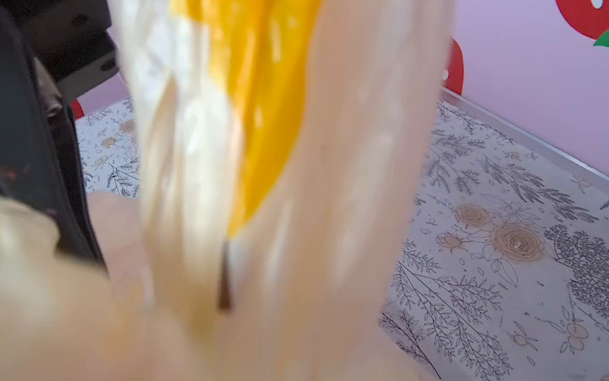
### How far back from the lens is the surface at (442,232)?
42.6 centimetres

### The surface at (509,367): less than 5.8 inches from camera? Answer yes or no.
no

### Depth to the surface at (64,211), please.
9.8 centimetres

